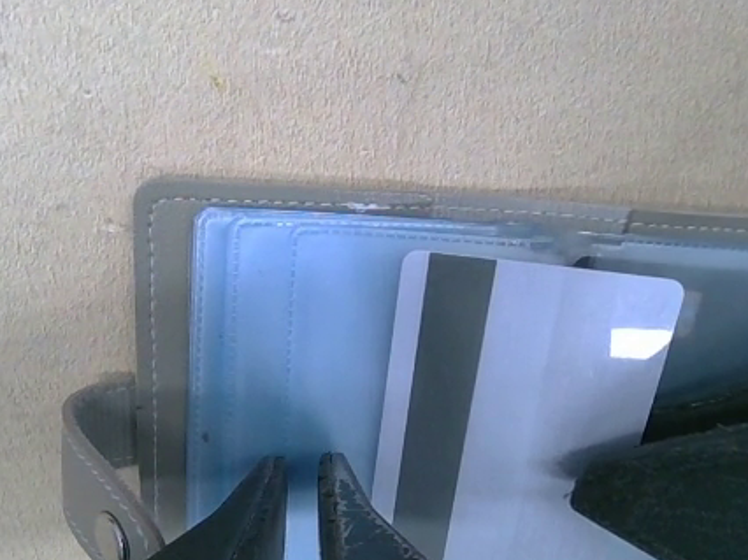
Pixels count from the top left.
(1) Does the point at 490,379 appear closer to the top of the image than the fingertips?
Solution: yes
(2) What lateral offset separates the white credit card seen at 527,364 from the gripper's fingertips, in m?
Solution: right by 0.047
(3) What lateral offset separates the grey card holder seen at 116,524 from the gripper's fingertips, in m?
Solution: left by 0.028
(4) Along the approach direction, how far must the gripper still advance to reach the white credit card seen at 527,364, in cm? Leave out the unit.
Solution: 1.1
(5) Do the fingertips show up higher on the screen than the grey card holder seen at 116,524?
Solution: yes
